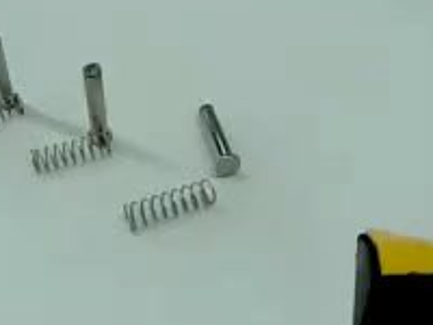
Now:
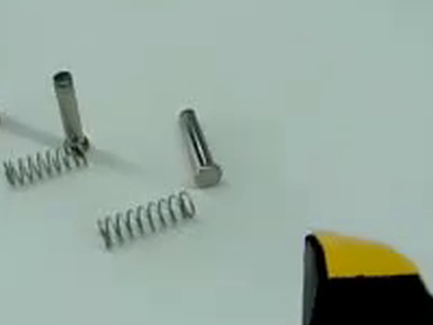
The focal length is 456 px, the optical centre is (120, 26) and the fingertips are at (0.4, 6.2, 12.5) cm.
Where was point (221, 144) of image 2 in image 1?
[239, 138]
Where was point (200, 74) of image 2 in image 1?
[217, 73]
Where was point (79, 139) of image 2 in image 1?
[104, 130]
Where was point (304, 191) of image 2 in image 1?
[319, 184]
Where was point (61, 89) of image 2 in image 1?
[90, 80]
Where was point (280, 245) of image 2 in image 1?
[305, 238]
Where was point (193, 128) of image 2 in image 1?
[212, 122]
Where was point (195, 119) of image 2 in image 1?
[213, 113]
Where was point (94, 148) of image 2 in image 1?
[116, 139]
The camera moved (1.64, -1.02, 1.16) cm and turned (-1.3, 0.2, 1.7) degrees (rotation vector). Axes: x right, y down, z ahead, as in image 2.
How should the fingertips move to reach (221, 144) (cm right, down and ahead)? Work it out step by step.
Same point in image 1: (239, 138)
Lens distortion: small
Without the rotation = (239, 138) rotated by (1.3, -0.2, -1.7) degrees = (240, 123)
Shift in y = 123 − 144 = -21 px
Pixels from centre = 123 − 26 = 97 px
Depth = (focal length × move down − pixels from centre × move ahead) / shift = (456 × (-1.02) − 97 × 1.16) / (-21) = (-465.12 − 112.52) / (-21) = -577.64 / (-21) = 27.5 cm
Right of the camera ≈ 6.4 cm
Down from the camera ≈ 7.4 cm
From the fingertips = (right, down, depth) − fingertips = (6.4, 7.4, 27.5) − (0.4, 6.2, 12.5) = (6.0, 1.2, 15.0) cm
Between the fingers? no
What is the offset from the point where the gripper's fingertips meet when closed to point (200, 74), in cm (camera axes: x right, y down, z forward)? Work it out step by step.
Same point in image 1: (217, 73)
Lens distortion: too large to triangulate
Depth by eye ≈ 34.5 cm
Right of the camera = (x − centre x) × depth / focal length = (200 − 120) × 34.5 / 456 = 6.1 cm
Down from the camera = (y − centre y) × depth / focal length = (74 − 26) × 34.5 / 456 = 3.6 cm
From the fingertips = (right, down, depth) − fingertips = (6.1, 3.6, 34.5) − (0.4, 6.2, 12.5) = (5.7, -2.6, 22.0) cm
Between the fingers? no
